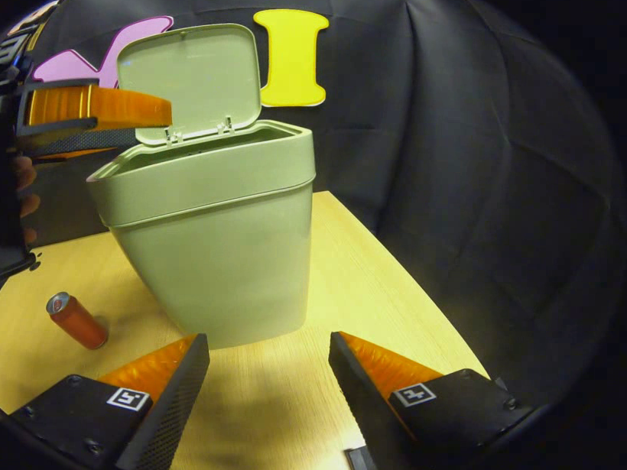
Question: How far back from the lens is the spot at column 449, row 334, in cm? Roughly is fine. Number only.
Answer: 31

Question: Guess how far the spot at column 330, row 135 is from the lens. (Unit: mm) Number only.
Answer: 555

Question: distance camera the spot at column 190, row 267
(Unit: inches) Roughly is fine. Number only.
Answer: 7

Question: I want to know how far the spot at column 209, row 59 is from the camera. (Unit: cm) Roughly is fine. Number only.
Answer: 22

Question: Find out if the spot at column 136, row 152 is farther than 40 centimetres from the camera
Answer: No

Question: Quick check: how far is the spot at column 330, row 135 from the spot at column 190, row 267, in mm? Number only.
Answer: 501

